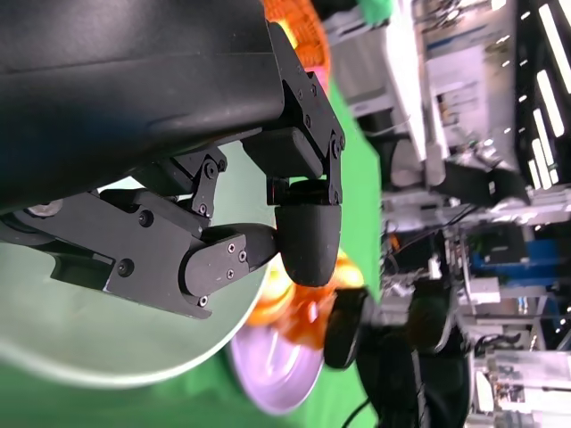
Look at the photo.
**Question:** Check whether the distance from the camera to the spot at pixel (554, 33) is below 3 m.
**Answer:** Nope.

**Question:** What's the camera's distance to the spot at pixel (394, 153)? Reply in plain English.
**Answer:** About 1.93 m from the camera.

**Question:** Which is the closer of the two, the spot at pixel (550, 164) or the spot at pixel (181, 109)? Reply in plain English.
**Answer:** The spot at pixel (181, 109) is closer to the camera.

**Question:** Give me the direct distance from the spot at pixel (473, 226) to the spot at pixel (394, 153). Reply in plain English.
**Answer:** Somewhere around 1.71 m.

**Question:** Which is closer to the camera if you compare the spot at pixel (404, 111) and the spot at pixel (407, 216)? Reply in plain English.
**Answer:** The spot at pixel (404, 111) is closer to the camera.

**Question:** Distance between the spot at pixel (181, 109) and the spot at pixel (550, 164) please
Reply in plain English.
**Answer:** About 5.58 m.

**Question:** need distance the spot at pixel (407, 216) to the spot at pixel (404, 111)
Reply in plain English.
**Answer:** It comes to 1.57 m.

**Question:** how about the spot at pixel (473, 226), is it farther than 7 m from the camera
**Answer:** Nope.

